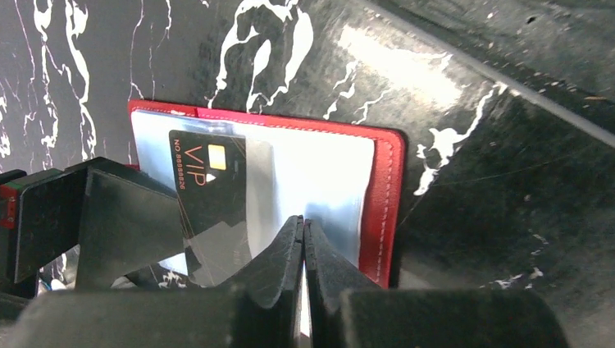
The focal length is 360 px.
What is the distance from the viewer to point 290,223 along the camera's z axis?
0.425 ft

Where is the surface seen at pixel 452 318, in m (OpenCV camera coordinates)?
(0.013, 0.013, 0.031)

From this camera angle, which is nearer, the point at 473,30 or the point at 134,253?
the point at 473,30

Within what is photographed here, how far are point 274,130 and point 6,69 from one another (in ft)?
0.942

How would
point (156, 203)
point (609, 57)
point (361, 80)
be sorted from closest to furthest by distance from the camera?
1. point (609, 57)
2. point (361, 80)
3. point (156, 203)

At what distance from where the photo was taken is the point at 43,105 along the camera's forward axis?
0.275m

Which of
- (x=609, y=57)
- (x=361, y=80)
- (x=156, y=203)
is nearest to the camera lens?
(x=609, y=57)

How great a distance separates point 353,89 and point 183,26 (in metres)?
0.091

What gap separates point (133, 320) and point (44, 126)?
12.85 inches

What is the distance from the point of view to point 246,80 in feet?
0.503

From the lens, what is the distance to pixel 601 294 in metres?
0.102

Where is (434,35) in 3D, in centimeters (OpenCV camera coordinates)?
(4.0, -4.4, 11.3)

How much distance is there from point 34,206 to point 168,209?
0.188ft

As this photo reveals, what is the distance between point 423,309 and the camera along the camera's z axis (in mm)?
32

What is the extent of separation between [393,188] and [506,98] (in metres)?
0.045

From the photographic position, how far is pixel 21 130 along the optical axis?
316mm

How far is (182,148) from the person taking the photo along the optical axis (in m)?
0.169

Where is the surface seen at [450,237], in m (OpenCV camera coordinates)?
(0.050, 0.022, 0.123)

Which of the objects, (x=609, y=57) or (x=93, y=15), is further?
(x=93, y=15)

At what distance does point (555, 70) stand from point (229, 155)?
0.121 m

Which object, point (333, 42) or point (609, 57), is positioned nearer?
point (609, 57)

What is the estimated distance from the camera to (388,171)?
12.5cm

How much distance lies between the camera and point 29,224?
0.520 feet
